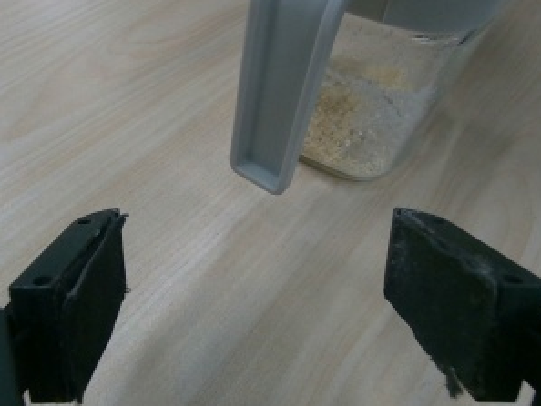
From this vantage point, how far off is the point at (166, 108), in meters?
0.19 m

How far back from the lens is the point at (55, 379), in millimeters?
62 mm

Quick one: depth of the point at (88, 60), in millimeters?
199 mm

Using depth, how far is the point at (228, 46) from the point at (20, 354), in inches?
8 in

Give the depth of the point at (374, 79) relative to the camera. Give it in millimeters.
132 mm

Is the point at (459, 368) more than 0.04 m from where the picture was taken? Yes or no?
Yes

